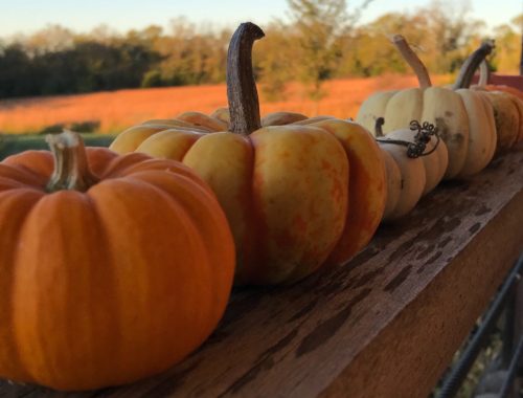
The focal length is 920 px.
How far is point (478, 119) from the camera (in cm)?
50.2
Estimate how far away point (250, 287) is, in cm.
33.7
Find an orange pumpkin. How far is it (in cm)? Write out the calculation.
Pixel: (278, 178)
Opposite edges: (190, 113), (362, 247)
Apparent span = √((362 - 190)² + (247 - 113)²) = 218 px
Actual span ≈ 7.5 cm
Depth = focal length × actual span / apparent span = 920 × 7.5 / 218 = 31.7 cm
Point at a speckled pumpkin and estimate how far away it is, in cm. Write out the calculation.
Pixel: (440, 112)
Opposite edges: (379, 92), (495, 148)
Apparent span = √((495 - 379)² + (148 - 92)²) = 129 px
Actual span ≈ 7.1 cm
Depth = focal length × actual span / apparent span = 920 × 7.1 / 129 = 50.6 cm
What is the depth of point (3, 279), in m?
0.26
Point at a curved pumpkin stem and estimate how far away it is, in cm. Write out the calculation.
Pixel: (243, 80)
Opposite edges: (243, 23), (243, 133)
Apparent span = 133 - 23 = 110 px
Actual span ≈ 4.0 cm
Depth = focal length × actual span / apparent span = 920 × 4.0 / 110 = 33.5 cm
